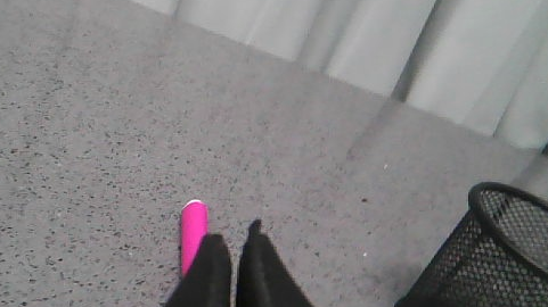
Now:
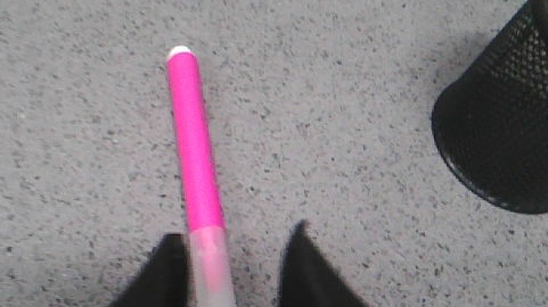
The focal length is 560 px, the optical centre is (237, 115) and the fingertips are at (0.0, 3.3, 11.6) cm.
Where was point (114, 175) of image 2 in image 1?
[124, 277]
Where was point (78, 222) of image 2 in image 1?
[86, 301]
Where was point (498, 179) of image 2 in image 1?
out of view
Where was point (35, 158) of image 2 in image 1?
[62, 245]
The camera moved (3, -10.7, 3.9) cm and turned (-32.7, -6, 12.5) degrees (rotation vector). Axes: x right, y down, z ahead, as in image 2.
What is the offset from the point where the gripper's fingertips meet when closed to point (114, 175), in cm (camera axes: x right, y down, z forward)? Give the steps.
Match in image 1: (124, 277)
Lens distortion: small
Without the rotation = (124, 277) rotated by (32.7, 6, -12.5) degrees = (187, -35)
Shift in y = -35 − 175 = -210 px
Pixels from centre = -35 − 115 = -150 px
Depth = (focal length × move down − pixels from centre × move ahead) ÷ shift = (560 × (-10.7) − (-150) × 3.9) ÷ (-210) = (-5992 − (-585)) ÷ (-210) = -5407 ÷ (-210) = 25.7 cm
Right of the camera = (x − centre x) × depth ÷ focal length = (114 − 237) × 25.7 ÷ 560 = -5.6 cm
Down from the camera = (y − centre y) × depth ÷ focal length = (175 − 115) × 25.7 ÷ 560 = 2.8 cm
Offset = (right, down, depth) − fingertips = (-5.6, 2.8, 25.7) − (0.0, 3.3, 11.6) = (-5.6, -0.5, 14.1) cm
Would the fingertips close on that exact spot? no
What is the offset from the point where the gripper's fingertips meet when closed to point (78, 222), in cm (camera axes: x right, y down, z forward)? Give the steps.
Match in image 1: (86, 301)
Lens distortion: small
Without the rotation = (86, 301) rotated by (32.7, 6, -12.5) degrees = (159, -5)
Shift in y = -5 − 222 = -227 px
Pixels from centre = -5 − 115 = -120 px
Depth = (focal length × move down − pixels from centre × move ahead) ÷ shift = (560 × (-10.7) − (-120) × 3.9) ÷ (-227) = (-5992 − (-468)) ÷ (-227) = -5524 ÷ (-227) = 24.3 cm
Right of the camera = (x − centre x) × depth ÷ focal length = (78 − 237) × 24.3 ÷ 560 = -6.9 cm
Down from the camera = (y − centre y) × depth ÷ focal length = (222 − 115) × 24.3 ÷ 560 = 4.6 cm
Offset = (right, down, depth) − fingertips = (-6.9, 4.6, 24.3) − (0.0, 3.3, 11.6) = (-6.9, 1.3, 12.7) cm
Would the fingertips close on that exact spot? no
